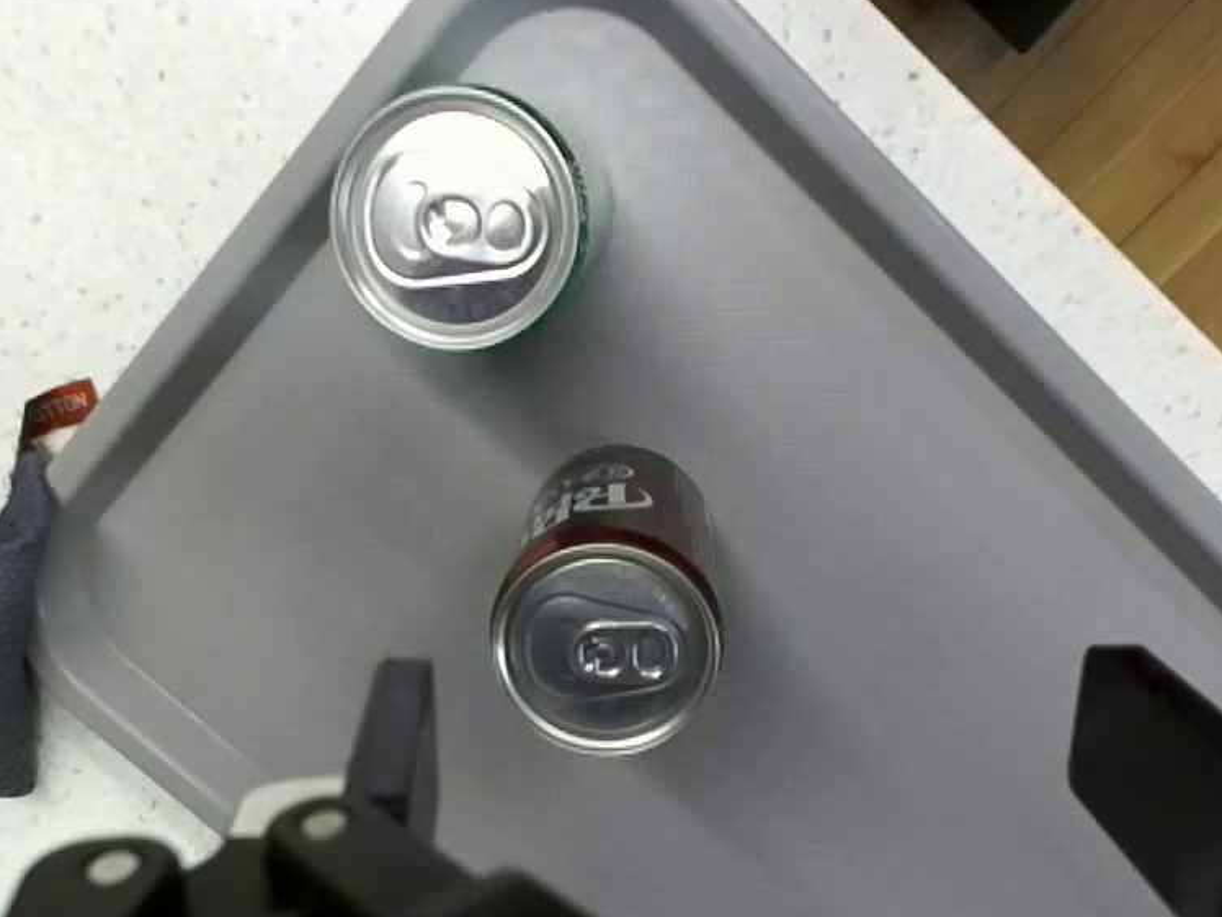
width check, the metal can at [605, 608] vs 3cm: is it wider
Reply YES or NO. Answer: YES
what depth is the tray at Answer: 37.0cm.
